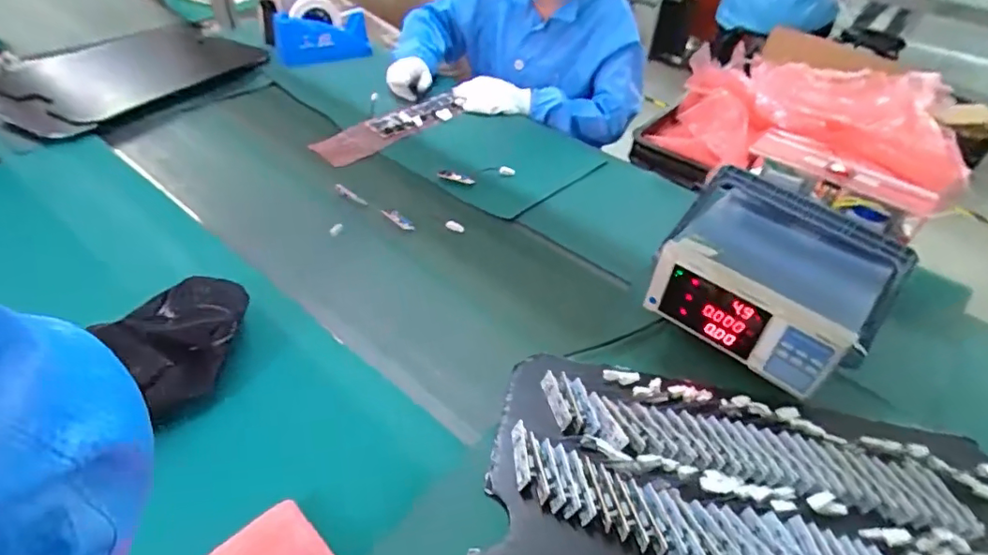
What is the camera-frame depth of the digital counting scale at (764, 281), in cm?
67.6
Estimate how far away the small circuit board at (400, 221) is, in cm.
88.8
